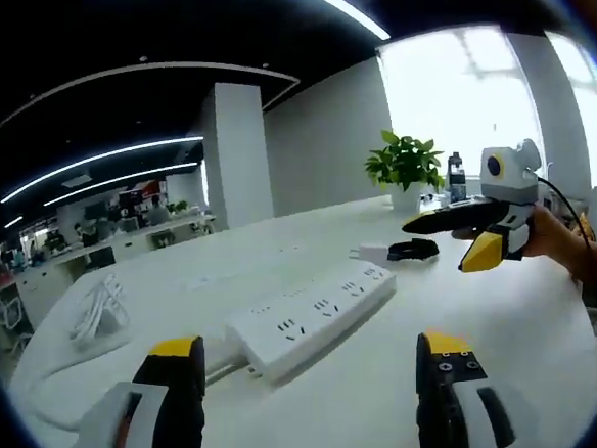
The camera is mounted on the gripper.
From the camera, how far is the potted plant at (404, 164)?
It's roughly 80 cm from the lens.

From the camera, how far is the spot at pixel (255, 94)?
It's roughly 280 cm from the lens.

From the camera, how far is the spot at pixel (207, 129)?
It's roughly 274 cm from the lens.

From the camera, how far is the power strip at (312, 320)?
It's roughly 18 cm from the lens.

